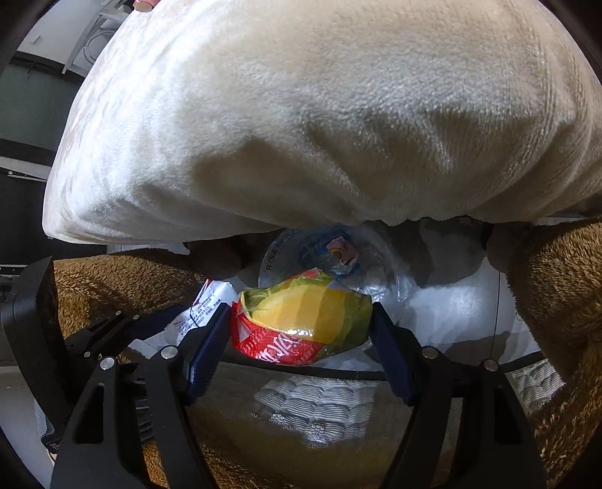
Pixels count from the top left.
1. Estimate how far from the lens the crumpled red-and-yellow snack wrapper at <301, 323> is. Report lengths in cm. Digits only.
9.8
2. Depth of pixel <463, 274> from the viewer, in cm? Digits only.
38.2
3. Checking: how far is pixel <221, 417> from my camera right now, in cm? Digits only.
25.3
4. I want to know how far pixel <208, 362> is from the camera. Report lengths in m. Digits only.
0.080
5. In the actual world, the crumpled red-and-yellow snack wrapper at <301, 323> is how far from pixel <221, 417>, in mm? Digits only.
282
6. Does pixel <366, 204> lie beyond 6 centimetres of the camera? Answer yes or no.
Yes.
